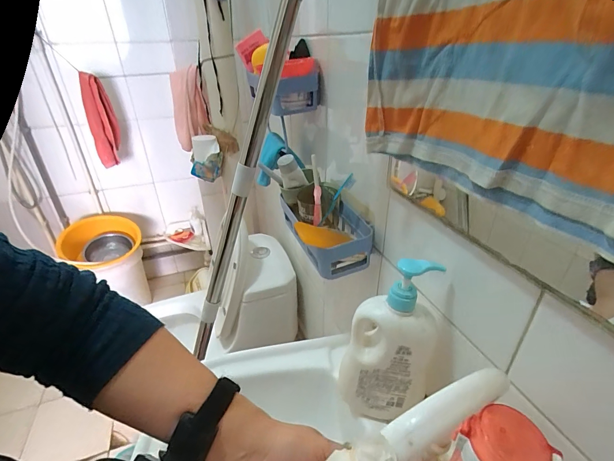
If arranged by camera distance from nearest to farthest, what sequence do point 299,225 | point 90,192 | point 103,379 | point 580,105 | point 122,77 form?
point 580,105
point 103,379
point 299,225
point 122,77
point 90,192

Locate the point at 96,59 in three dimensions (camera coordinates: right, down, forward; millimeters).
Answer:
(-954, -774, 1459)

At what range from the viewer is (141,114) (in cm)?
159.7

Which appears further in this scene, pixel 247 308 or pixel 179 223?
pixel 179 223

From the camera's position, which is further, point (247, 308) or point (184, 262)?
point (184, 262)

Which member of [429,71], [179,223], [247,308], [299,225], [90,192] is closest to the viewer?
[429,71]

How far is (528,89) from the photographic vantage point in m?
0.249

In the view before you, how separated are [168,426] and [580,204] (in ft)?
1.232

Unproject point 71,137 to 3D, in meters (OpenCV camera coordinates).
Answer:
(-1.141, -0.448, 1.560)

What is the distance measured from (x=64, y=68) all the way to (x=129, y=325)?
1.596 meters

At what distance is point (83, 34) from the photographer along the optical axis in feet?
4.646

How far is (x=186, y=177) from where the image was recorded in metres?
1.792

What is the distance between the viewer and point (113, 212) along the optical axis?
176.0cm

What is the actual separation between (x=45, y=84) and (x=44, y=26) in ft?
0.743

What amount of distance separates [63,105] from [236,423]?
1.736m

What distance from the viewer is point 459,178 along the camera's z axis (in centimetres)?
34.7

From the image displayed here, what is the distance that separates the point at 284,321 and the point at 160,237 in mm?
1191

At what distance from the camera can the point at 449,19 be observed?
0.301 m

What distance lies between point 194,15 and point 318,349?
1.090 m

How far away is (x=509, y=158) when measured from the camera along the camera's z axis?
0.271 m

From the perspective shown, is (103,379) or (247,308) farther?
(247,308)

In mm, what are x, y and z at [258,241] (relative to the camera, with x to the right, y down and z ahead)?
(-181, 40, 1211)

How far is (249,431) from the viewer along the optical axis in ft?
0.973
